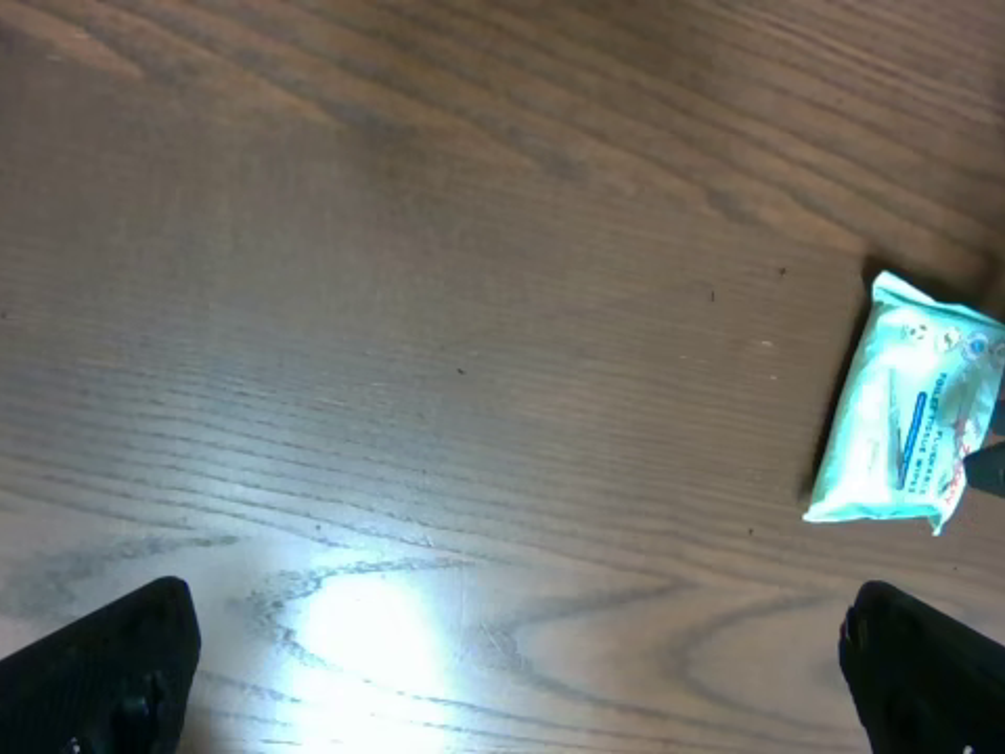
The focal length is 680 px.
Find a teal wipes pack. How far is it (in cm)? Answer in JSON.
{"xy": [932, 352], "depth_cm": 34.1}
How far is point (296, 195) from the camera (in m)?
0.28
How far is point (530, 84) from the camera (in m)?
0.29
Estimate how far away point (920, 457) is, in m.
0.35
